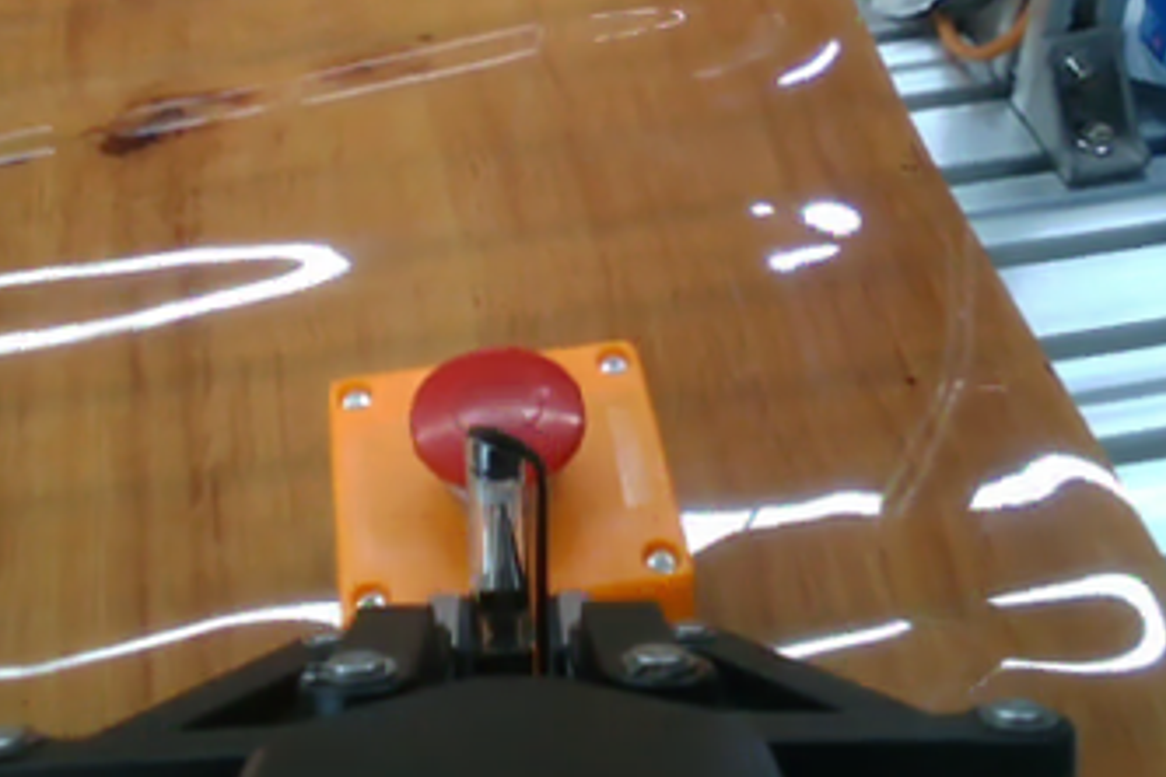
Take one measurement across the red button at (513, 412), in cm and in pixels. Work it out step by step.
Real span ~ 3.9 cm
Opposite edges: (410, 425), (584, 404)
Apparent span = sqrt((584 - 410)**2 + (425 - 404)**2) = 175 px
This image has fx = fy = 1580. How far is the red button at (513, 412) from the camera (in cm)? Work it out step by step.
Distance = focal length * real span / apparent span = 1580 * 3.9 / 175 = 35.2 cm
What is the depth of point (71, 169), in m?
0.55
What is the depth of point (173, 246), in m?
0.52
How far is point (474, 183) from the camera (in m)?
0.54
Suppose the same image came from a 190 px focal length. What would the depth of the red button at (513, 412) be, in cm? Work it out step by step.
Distance = focal length * real span / apparent span = 190 * 3.9 / 175 = 4.2 cm
